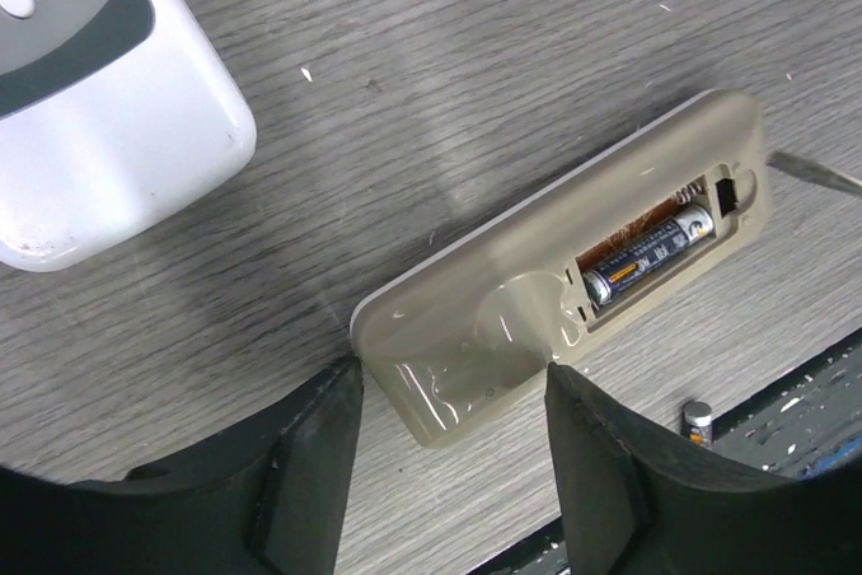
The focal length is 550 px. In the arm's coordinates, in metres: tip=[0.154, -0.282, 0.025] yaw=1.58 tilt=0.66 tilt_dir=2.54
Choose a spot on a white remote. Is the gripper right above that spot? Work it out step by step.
White remote: pixel (89, 126)
Spot straight below the gripper: (449, 374)
Error right in the picture ≈ -0.070 m
Error up in the picture ≈ 0.065 m
Picture right, in the arm's axes = (cos(yaw), sin(yaw)) = (cos(1.58), sin(1.58)) = (-0.009, 1.000)
Picture up, in the arm's axes = (-sin(yaw), cos(yaw)) = (-1.000, -0.009)
Move = error right × picture right + error up × picture up = -0.070 × (-0.009, 1.000) + 0.065 × (-1.000, -0.009) = (-0.064, -0.071) m
Target = tip + move = (0.154, -0.282) + (-0.064, -0.071) = (0.090, -0.353) m
Distance to move = √((-0.064)² + (-0.071)²) = 0.096 m
Lined up (within 0.02 m)? 0.096 ≥ 0.02, so no
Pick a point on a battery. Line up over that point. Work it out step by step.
Battery: pixel (677, 234)
Spot straight below the gripper: (449, 374)
Error right in the picture ≈ 0.067 m
Error up in the picture ≈ 0.034 m
Picture right, in the arm's axes = (cos(yaw), sin(yaw)) = (cos(1.58), sin(1.58)) = (-0.009, 1.000)
Picture up, in the arm's axes = (-sin(yaw), cos(yaw)) = (-1.000, -0.009)
Move = error right × picture right + error up × picture up = 0.067 × (-0.009, 1.000) + 0.034 × (-1.000, -0.009) = (-0.035, 0.067) m
Target = tip + move = (0.154, -0.282) + (-0.035, 0.067) = (0.119, -0.215) m
Distance to move = √((-0.035)² + 0.067²) = 0.076 m
Lined up before the move (within 0.02 m)? 0.076 ≥ 0.02, so no
